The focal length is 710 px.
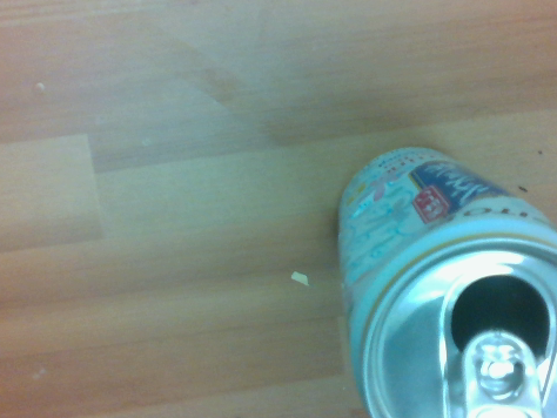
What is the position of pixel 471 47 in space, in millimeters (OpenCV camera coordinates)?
(74, -62, 269)

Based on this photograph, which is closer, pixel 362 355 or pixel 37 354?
pixel 362 355

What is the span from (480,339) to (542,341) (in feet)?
0.041

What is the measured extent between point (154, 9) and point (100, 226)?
8.8cm

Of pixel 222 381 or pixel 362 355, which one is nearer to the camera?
pixel 362 355

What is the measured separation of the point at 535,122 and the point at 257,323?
0.135 meters

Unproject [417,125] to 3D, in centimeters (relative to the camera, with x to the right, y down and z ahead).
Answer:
(5.4, -3.3, 27.5)

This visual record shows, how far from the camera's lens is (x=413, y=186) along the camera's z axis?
0.208 metres

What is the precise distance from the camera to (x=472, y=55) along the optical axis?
27.0 centimetres

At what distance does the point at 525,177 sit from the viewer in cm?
27.8

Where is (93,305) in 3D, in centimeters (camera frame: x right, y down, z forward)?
(-7.5, 3.9, 29.4)

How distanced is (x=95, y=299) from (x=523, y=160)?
17.9cm

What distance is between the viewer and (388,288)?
0.467 ft

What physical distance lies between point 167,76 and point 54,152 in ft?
0.177

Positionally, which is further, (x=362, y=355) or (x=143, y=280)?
(x=143, y=280)

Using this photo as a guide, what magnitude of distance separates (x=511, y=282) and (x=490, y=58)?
0.150 m

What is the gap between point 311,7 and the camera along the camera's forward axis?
0.880 ft

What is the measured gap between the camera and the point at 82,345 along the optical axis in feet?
0.974

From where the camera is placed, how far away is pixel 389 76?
0.272 metres

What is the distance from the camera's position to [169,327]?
29.4cm

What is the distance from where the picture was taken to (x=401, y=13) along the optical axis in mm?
268
